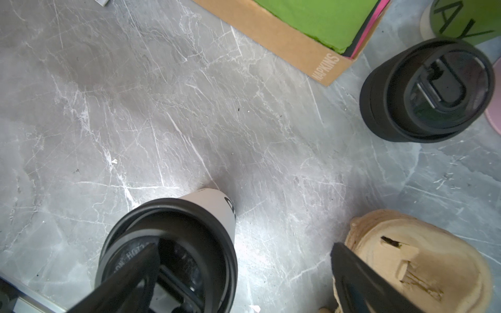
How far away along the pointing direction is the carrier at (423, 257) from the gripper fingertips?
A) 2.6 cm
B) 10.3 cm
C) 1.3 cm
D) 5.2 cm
D
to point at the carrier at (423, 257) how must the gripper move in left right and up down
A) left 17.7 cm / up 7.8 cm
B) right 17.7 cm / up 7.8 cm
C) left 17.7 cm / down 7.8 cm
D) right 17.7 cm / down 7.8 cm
D
